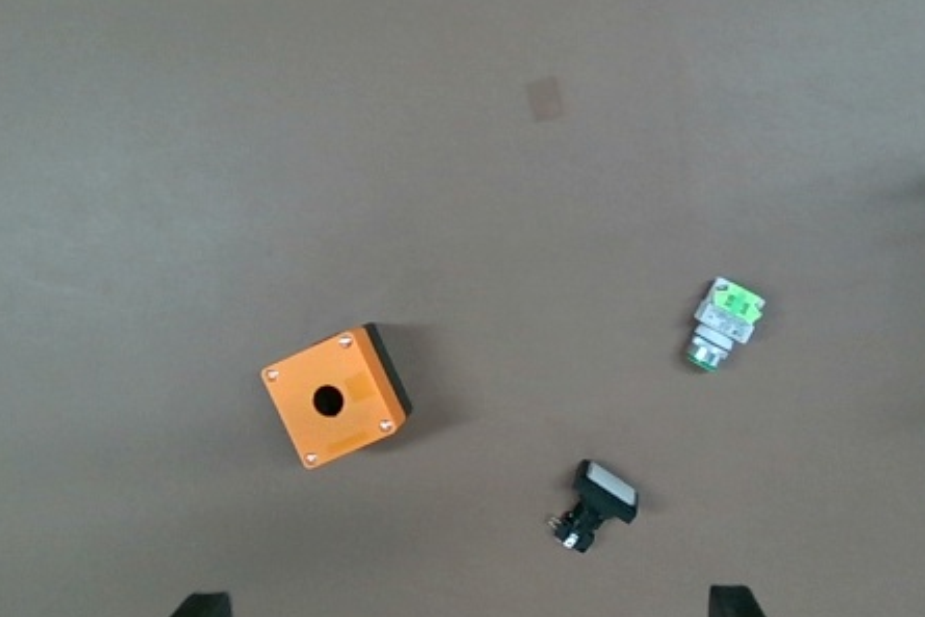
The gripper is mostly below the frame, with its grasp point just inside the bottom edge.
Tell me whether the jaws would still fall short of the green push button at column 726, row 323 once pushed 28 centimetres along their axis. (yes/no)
yes

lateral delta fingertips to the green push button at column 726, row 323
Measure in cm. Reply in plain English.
Roughly 15.1 centimetres right for the green push button at column 726, row 323.

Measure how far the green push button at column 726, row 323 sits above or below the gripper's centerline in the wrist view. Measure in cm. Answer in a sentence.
Go 1.3 centimetres up.

